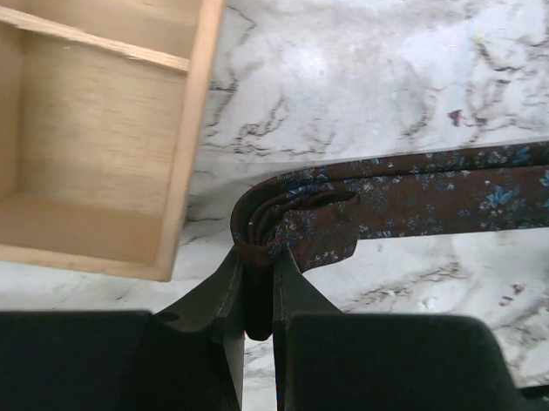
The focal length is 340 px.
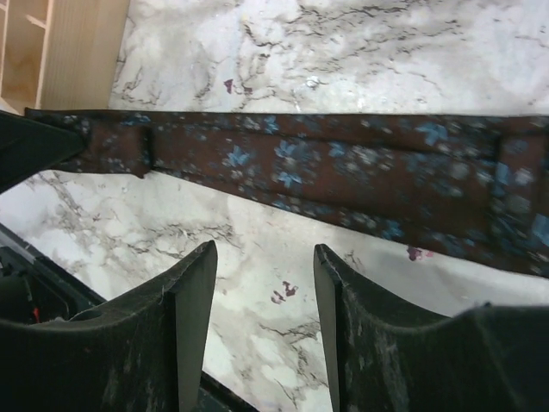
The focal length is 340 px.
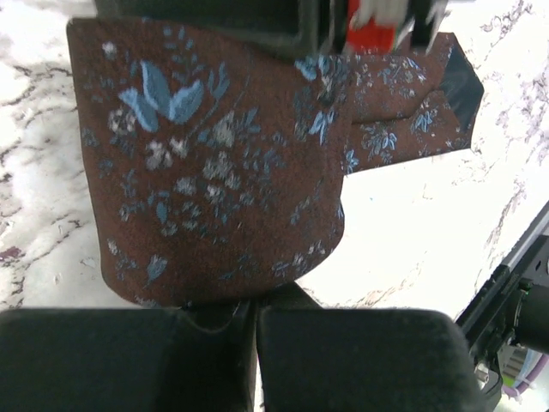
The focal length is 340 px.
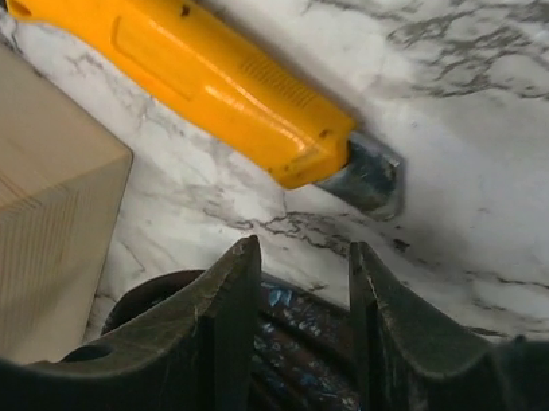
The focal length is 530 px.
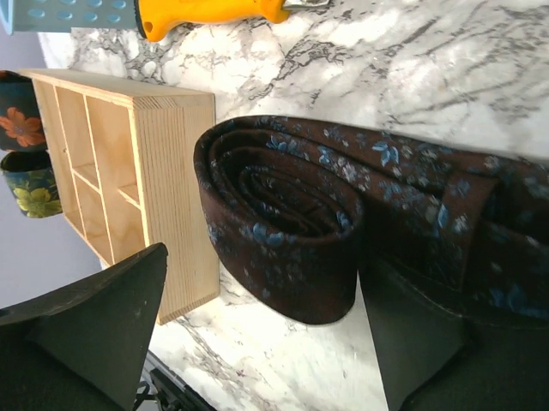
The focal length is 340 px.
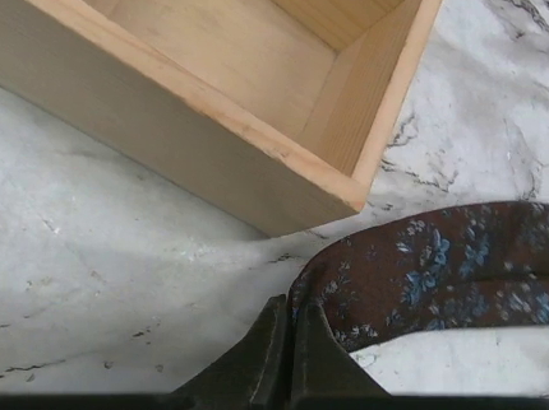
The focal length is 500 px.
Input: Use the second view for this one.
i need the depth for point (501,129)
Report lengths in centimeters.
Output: 13.5 cm
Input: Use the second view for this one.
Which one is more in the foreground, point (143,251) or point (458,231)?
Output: point (458,231)
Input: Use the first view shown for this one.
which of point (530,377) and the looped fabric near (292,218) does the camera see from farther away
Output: point (530,377)
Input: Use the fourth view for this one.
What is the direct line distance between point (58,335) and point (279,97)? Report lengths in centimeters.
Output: 17.5 cm
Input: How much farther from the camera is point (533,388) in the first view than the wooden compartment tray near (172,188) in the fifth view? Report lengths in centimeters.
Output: 5.8 cm
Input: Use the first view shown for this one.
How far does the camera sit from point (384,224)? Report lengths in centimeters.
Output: 19.4 cm
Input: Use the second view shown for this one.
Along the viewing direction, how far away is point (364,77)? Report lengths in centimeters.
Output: 17.1 cm
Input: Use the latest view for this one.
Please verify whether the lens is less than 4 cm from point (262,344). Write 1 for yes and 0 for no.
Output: 0
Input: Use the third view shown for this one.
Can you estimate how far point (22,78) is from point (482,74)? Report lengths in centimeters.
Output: 29.5 cm
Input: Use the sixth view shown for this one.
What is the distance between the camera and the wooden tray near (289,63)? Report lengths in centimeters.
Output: 18.5 cm
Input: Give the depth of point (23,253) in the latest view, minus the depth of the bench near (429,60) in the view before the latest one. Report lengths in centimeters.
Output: 2.1 cm
